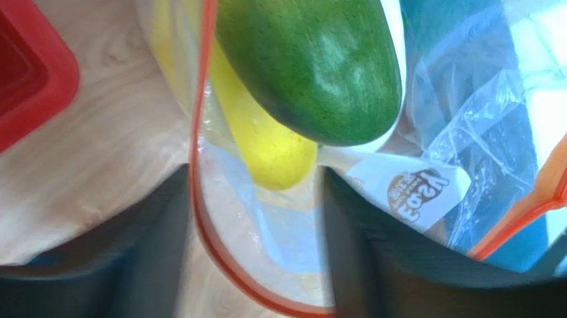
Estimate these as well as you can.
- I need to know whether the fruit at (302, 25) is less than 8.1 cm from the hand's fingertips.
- yes
